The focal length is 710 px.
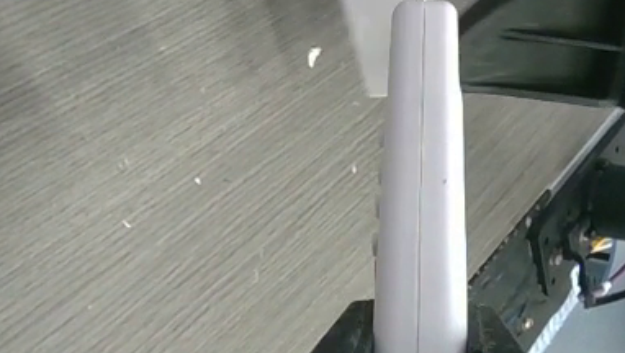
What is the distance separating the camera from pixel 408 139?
143 mm

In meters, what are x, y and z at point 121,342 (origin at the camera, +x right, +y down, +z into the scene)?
(-0.072, 0.065, 0.284)

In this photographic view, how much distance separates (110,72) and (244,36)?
0.063 m

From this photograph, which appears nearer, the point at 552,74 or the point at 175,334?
the point at 552,74

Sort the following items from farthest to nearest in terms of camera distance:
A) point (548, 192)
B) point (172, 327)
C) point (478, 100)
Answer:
point (548, 192) → point (478, 100) → point (172, 327)

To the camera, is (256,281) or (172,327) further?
(256,281)

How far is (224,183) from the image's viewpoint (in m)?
0.310

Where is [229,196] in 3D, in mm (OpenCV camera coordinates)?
(-34, 9, 313)

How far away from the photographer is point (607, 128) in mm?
597

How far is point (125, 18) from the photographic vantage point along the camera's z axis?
0.886 feet

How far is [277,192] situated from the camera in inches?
13.06

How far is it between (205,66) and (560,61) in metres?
0.142

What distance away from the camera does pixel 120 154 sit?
0.275 m

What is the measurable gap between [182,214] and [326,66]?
0.332 feet

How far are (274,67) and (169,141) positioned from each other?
0.200 ft

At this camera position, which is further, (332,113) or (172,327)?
(332,113)

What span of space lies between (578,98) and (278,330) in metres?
0.176

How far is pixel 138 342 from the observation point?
289 mm

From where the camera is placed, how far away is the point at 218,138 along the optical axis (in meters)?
0.305

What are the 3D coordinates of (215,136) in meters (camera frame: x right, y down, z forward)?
(-0.039, -0.016, 0.304)

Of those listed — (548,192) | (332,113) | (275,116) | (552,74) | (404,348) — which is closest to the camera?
(404,348)

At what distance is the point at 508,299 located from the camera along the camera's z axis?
19.77 inches

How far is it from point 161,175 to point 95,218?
0.030 m
